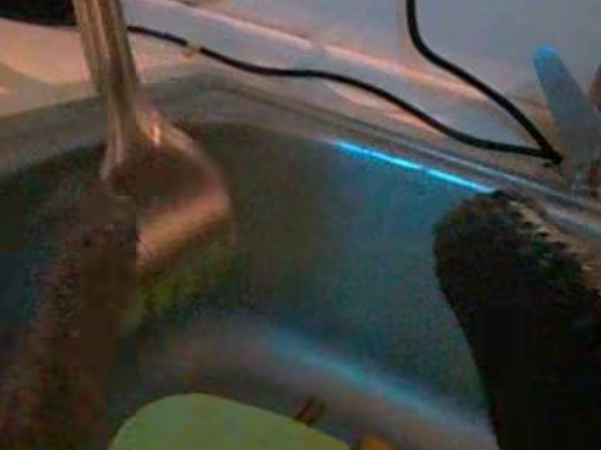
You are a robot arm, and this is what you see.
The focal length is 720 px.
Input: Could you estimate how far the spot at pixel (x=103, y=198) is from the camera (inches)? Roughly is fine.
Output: 4 in
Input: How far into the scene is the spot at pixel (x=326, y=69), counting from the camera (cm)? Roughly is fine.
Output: 54 cm
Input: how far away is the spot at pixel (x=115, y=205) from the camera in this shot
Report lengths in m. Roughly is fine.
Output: 0.09 m
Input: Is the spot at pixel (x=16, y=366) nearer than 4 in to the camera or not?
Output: yes
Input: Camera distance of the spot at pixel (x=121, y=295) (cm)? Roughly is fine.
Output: 9 cm
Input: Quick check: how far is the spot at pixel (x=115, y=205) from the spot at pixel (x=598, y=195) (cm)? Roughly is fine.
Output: 42 cm
